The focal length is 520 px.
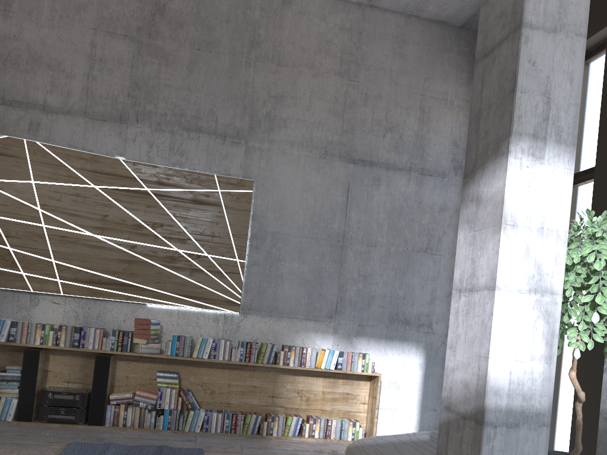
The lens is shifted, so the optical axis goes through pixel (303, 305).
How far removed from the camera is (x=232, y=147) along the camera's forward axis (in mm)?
5877

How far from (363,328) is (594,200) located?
274 centimetres

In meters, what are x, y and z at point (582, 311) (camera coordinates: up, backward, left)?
(-0.03, -3.17, -1.70)

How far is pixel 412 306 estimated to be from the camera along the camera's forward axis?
6311 millimetres

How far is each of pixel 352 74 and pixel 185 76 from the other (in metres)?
1.94

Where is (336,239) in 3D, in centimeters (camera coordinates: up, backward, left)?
(79, -612, -39)

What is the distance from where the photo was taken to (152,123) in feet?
18.7

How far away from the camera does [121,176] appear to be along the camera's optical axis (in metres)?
5.57

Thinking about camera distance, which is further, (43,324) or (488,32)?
(43,324)

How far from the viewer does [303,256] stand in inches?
238

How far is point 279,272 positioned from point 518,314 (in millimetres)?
3516

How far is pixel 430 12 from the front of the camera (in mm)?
6194

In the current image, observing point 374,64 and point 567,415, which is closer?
point 567,415

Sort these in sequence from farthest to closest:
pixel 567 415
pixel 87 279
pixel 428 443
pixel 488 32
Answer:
pixel 87 279 > pixel 567 415 > pixel 428 443 > pixel 488 32

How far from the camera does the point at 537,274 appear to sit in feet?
9.28

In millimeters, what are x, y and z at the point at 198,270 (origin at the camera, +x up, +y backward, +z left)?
(393, -5773, 1162)

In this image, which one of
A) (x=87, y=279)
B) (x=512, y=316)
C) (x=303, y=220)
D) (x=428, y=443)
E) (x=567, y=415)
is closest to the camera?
(x=512, y=316)

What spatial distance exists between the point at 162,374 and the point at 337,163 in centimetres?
312

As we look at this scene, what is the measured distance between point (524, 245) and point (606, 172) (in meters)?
2.22

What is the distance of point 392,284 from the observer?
626 cm

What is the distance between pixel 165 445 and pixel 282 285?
2.18 metres

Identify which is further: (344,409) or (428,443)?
(344,409)

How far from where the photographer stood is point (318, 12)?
6.08m
